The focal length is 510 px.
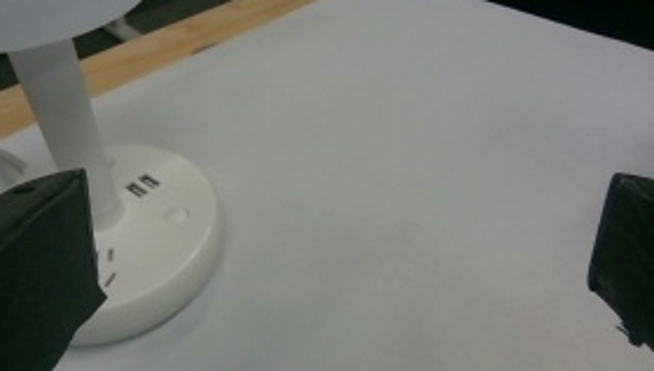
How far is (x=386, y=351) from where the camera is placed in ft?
0.768

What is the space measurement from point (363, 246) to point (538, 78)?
0.240m

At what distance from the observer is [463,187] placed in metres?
0.318

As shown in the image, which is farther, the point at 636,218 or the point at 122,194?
the point at 122,194

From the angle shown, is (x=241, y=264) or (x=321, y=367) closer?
(x=321, y=367)

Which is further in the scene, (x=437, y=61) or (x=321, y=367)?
(x=437, y=61)

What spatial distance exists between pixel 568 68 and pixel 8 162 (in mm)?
429

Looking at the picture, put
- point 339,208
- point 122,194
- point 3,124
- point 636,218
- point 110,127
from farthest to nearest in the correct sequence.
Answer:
point 3,124 > point 110,127 > point 339,208 > point 122,194 > point 636,218

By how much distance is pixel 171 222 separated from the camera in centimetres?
24.3

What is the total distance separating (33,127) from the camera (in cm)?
33.9

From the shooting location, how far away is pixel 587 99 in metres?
0.400

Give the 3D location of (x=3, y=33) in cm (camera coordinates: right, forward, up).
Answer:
(-9.5, 14.1, 4.5)

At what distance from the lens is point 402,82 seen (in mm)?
406

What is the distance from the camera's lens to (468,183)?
32.2 centimetres

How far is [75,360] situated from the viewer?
0.219 meters

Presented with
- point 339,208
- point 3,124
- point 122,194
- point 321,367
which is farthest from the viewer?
point 3,124

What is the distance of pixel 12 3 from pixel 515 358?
0.238 metres

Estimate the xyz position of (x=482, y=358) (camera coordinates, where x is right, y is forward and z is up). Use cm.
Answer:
(7.0, 23.5, -7.8)

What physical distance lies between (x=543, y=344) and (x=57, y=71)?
23.9 cm

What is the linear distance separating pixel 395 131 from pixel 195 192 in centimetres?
15.7

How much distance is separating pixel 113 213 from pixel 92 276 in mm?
163

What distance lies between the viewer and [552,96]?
400 millimetres

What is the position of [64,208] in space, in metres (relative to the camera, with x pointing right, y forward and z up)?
(-0.042, 0.078, -0.004)
